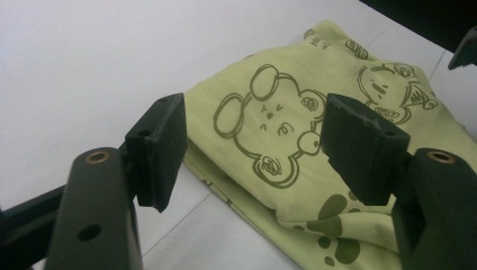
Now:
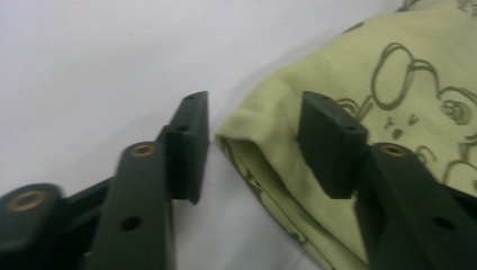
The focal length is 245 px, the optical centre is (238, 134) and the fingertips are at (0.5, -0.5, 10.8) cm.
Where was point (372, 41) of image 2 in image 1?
[253, 63]
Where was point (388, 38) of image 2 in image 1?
[264, 62]
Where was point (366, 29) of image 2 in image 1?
[252, 58]
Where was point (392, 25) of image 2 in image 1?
[268, 54]
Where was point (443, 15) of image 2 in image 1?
[301, 47]
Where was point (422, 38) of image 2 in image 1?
[285, 61]
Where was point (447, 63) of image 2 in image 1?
[303, 75]
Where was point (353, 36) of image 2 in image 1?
[243, 62]
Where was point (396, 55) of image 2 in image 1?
[267, 71]
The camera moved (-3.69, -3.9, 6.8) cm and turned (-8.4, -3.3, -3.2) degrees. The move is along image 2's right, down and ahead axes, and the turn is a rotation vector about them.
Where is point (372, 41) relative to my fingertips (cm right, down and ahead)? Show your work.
Same point in image 1: (253, 63)
Lens distortion: small
Corrected for the turn = (253, 63) rotated by (8.4, 3.3, 3.2) degrees = (274, 23)
Parallax in x = 274 − 372 = -98 px
Pixels from centre = 274 − 238 = 36 px
Depth = (focal length × move right − pixels from centre × move ahead) ÷ parallax = (245 × (-3.69) − 36 × 6.8) ÷ (-98) = (-904.05 − 244.8) ÷ (-98) = -1148.85 ÷ (-98) = 11.7 cm
Right of the camera = (x − centre x) × depth ÷ focal length = (372 − 238) × 11.7 ÷ 245 = 6.4 cm
Down from the camera = (y − centre y) × depth ÷ focal length = (41 − 134) × 11.7 ÷ 245 = -4.4 cm
From the fingertips = (right, down, depth) − fingertips = (6.4, -4.4, 11.7) − (0.5, -0.5, 10.8) = (5.9, -3.9, 0.9) cm
If I closed now, would that point be between the fingertips? no
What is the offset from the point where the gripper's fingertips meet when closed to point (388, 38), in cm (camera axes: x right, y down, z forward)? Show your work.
Same point in image 1: (264, 62)
Lens distortion: small
Corrected for the turn = (264, 62) rotated by (8.4, 3.3, 3.2) degrees = (286, 22)
Parallax in x = 286 − 388 = -102 px
Pixels from centre = 286 − 238 = 48 px
Depth = (focal length × move right − pixels from centre × move ahead) ÷ parallax = (245 × (-3.69) − 48 × 6.8) ÷ (-102) = (-904.05 − 326.4) ÷ (-102) = -1230.45 ÷ (-102) = 12.1 cm
Right of the camera = (x − centre x) × depth ÷ focal length = (388 − 238) × 12.1 ÷ 245 = 7.4 cm
Down from the camera = (y − centre y) × depth ÷ focal length = (38 − 134) × 12.1 ÷ 245 = -4.7 cm
From the fingertips = (right, down, depth) − fingertips = (7.4, -4.7, 12.1) − (0.5, -0.5, 10.8) = (6.9, -4.2, 1.3) cm
If I closed now, would that point be between the fingertips? no
